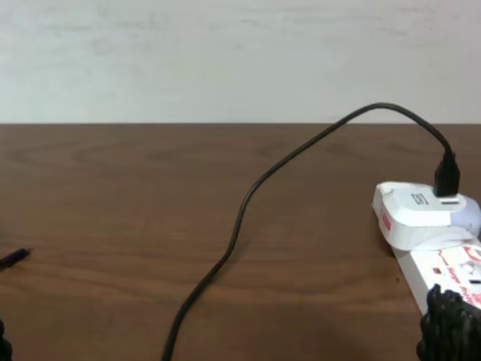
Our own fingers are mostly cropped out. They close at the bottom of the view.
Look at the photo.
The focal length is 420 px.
<question>State the distance between the gripper fingertips and the small white power strip located at (429, 224).</question>
<answer>Around 10.8 in.</answer>
